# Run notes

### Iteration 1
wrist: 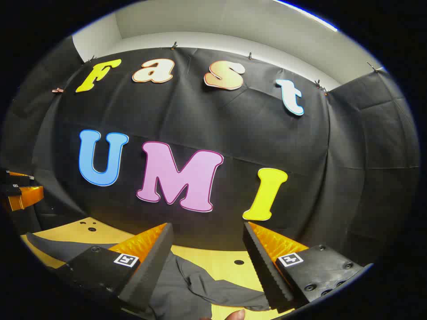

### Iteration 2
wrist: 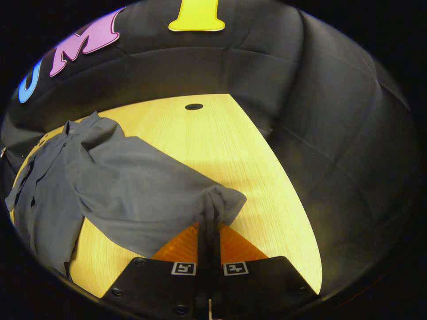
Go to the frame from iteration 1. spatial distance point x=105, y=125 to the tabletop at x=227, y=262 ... 104.6 centimetres
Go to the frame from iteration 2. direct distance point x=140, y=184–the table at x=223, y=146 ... 16.1 centimetres

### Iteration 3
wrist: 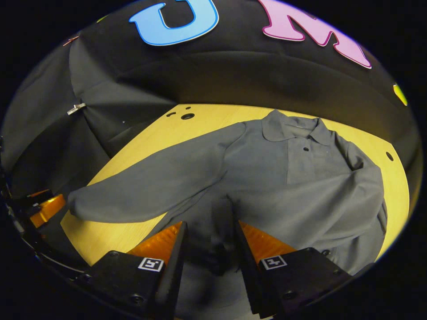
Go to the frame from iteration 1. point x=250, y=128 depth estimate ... 67.2 centimetres
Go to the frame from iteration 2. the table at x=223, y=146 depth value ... 26.2 centimetres
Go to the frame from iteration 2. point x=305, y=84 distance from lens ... 32.6 centimetres
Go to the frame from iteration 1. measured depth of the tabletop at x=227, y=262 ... 57.2 centimetres
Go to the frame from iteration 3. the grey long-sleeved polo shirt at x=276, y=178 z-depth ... 26.8 centimetres
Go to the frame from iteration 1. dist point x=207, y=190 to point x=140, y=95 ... 65.8 centimetres
